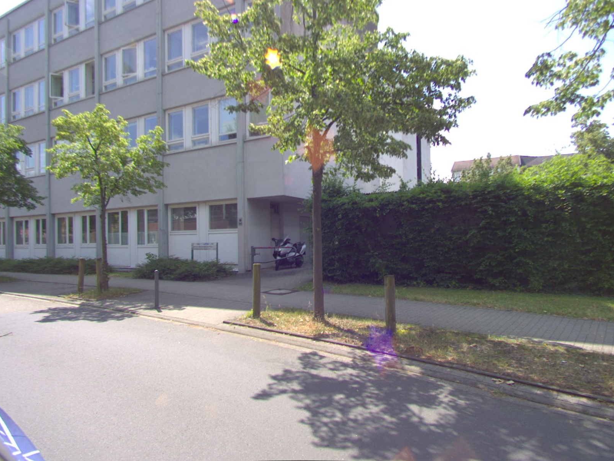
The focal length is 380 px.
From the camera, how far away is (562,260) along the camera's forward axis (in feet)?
28.9

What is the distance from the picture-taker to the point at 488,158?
55.9m

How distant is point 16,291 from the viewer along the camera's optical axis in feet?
39.7

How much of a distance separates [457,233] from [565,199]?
243 centimetres

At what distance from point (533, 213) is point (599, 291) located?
2.17 metres

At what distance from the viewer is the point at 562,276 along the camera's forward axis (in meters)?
8.85

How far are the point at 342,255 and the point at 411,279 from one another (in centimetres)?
205

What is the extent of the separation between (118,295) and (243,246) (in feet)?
18.7

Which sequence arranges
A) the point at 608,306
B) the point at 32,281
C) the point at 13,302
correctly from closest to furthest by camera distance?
the point at 608,306 < the point at 13,302 < the point at 32,281

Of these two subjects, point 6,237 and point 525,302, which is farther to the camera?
point 6,237

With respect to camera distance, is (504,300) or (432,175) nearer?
(504,300)

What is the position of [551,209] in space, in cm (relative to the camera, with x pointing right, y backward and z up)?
(564, -887, 47)

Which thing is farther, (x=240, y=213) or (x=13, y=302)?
(x=240, y=213)

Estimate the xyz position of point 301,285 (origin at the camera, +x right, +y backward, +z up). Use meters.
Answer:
(-0.14, -10.89, -1.51)

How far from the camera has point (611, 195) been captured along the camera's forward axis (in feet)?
27.3

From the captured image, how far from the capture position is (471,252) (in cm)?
1021

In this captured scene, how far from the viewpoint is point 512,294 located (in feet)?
27.7

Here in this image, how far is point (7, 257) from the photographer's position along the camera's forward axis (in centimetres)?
2389

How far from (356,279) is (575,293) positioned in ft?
17.3

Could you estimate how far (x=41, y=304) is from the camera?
9417 mm

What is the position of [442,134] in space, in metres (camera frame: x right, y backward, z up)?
(2.04, -5.77, 1.40)

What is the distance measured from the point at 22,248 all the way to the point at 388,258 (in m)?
23.3

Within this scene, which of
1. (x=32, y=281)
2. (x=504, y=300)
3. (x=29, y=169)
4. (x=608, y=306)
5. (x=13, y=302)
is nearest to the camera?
(x=608, y=306)
